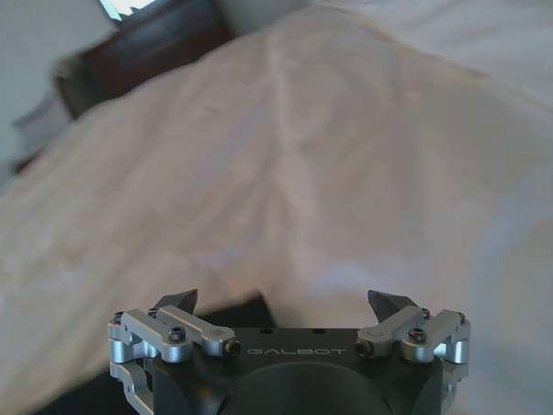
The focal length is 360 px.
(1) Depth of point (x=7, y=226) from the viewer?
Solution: About 71.7 cm.
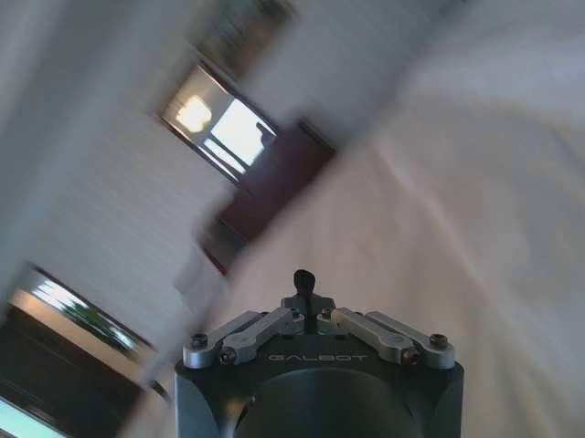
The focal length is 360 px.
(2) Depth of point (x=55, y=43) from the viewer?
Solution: About 244.2 cm.
